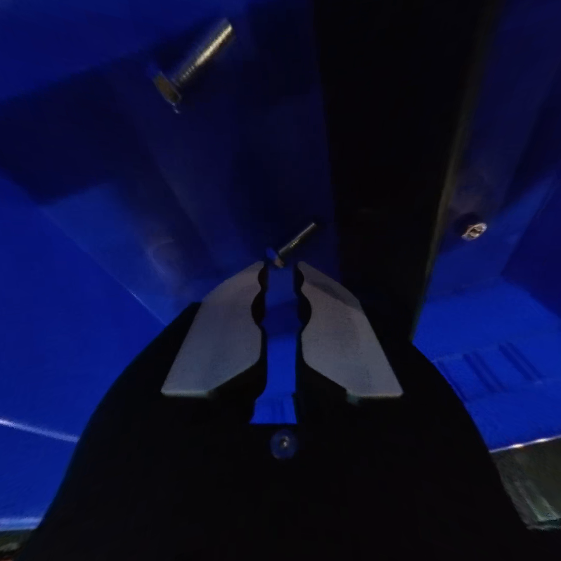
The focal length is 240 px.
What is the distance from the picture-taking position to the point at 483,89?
0.323 feet

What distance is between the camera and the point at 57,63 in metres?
0.075

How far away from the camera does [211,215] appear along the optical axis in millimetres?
119

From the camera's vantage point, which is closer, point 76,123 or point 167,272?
point 76,123

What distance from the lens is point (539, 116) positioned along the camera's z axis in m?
0.109

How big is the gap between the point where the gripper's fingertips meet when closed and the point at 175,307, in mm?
79

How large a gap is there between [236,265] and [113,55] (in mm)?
96

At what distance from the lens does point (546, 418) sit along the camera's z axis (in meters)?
0.132

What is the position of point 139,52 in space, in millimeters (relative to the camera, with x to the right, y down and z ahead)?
(-46, -74, 76)

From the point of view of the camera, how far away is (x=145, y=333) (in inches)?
5.97

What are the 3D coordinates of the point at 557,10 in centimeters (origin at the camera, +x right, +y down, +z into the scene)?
(10.0, -9.7, 8.5)

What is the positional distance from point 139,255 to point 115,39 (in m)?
0.086

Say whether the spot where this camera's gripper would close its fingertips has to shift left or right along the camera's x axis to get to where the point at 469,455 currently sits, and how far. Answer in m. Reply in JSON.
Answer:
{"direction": "right", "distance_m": 0.041}

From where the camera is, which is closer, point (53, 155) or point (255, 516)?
point (255, 516)

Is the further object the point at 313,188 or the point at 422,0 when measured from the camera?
the point at 313,188

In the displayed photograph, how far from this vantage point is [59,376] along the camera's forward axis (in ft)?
0.324

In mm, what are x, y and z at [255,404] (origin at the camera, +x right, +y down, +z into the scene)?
(-18, 90, 170)

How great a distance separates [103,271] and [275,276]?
98mm

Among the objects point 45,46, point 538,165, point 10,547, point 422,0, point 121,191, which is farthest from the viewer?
point 10,547

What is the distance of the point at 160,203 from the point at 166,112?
0.123 ft

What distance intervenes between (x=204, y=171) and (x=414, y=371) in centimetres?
11.1

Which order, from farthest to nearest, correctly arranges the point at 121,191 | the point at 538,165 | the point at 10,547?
1. the point at 10,547
2. the point at 538,165
3. the point at 121,191

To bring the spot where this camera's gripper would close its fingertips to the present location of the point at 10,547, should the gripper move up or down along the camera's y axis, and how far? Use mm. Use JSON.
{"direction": "down", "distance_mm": 1226}

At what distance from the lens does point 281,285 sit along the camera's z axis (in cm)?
16.2

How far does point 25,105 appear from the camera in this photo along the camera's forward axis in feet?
0.265

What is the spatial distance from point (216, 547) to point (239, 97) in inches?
4.83

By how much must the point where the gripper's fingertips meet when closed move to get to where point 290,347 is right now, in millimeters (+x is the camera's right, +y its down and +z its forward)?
(8, 63, 45)
